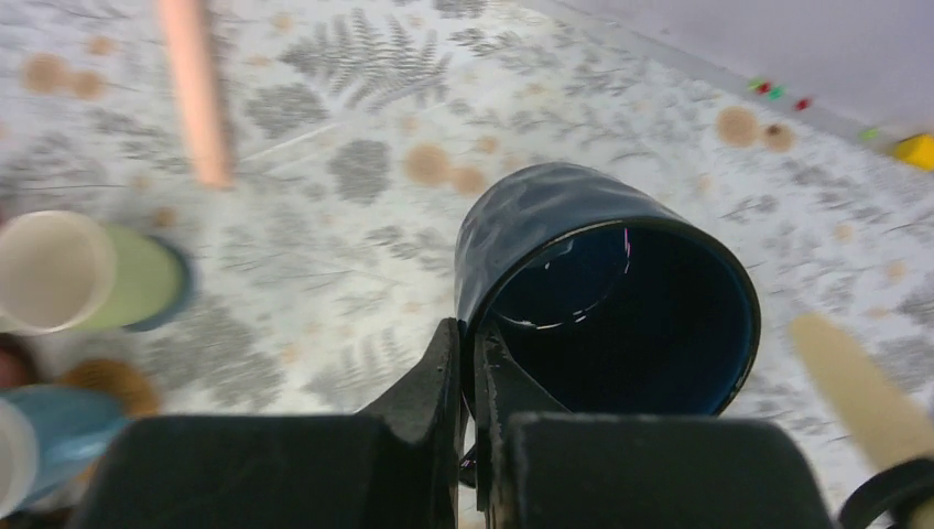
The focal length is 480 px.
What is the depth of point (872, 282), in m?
0.43
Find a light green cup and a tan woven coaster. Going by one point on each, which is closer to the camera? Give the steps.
Light green cup: at (60, 276), depth ~ 35.0 cm
Tan woven coaster: at (111, 377), depth ~ 40.0 cm
Depths: 35.0 < 40.0
Closer: light green cup
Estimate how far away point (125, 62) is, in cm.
43.3
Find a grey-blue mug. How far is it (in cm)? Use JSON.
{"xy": [614, 292], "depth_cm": 19.6}
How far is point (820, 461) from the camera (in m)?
0.41
